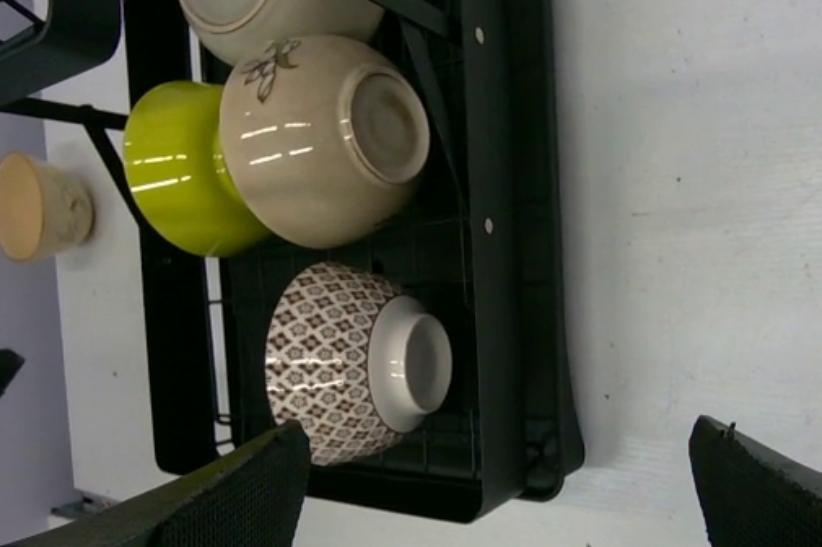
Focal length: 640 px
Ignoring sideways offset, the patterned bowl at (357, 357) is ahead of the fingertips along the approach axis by 0.11 m.
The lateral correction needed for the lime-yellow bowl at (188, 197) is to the left.
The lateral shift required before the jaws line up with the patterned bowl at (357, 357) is 0.07 m to the left.
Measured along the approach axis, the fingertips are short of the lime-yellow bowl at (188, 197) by 0.22 m.
